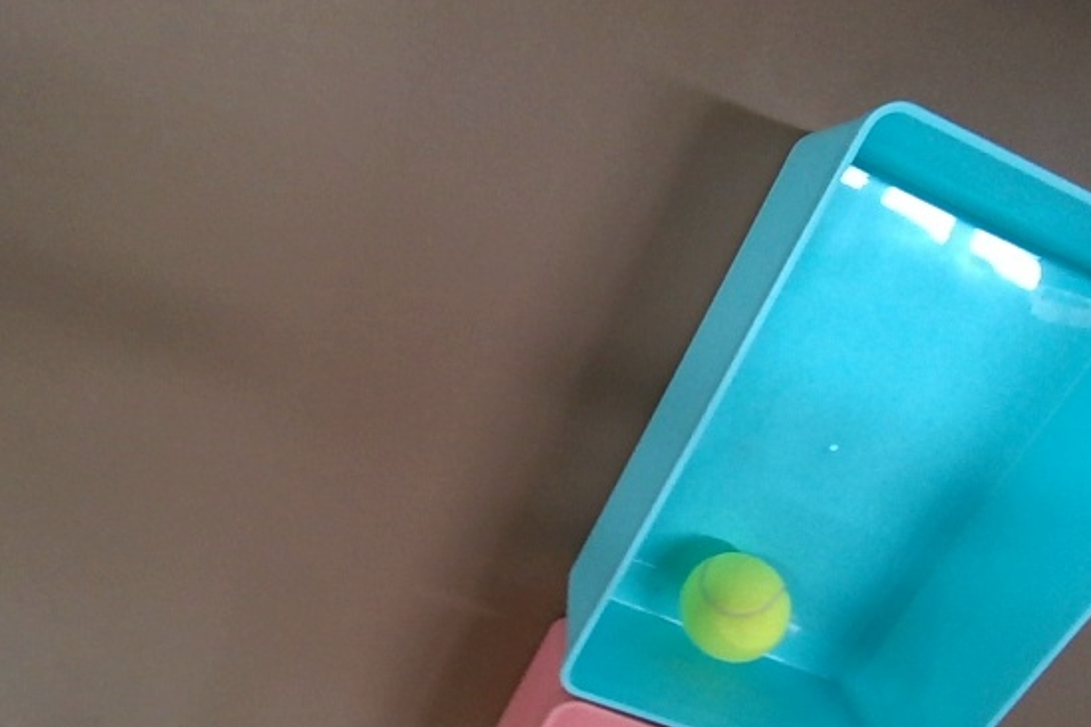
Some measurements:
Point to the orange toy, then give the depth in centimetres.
I don't see an orange toy.
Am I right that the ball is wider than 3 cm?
yes
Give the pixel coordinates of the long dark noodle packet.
I don't see any long dark noodle packet in this image.
